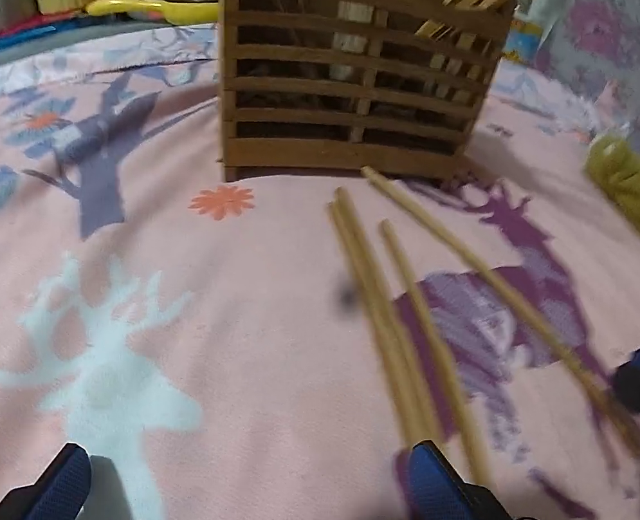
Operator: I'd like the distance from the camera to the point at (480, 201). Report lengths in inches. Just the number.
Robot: 9.4
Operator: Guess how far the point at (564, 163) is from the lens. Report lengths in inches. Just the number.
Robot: 13.4
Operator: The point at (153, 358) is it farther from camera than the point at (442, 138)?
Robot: nope
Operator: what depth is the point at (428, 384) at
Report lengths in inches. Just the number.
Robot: 5.5
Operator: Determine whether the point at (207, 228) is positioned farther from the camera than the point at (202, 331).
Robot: yep
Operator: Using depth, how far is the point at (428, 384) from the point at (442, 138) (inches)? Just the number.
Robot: 5.7
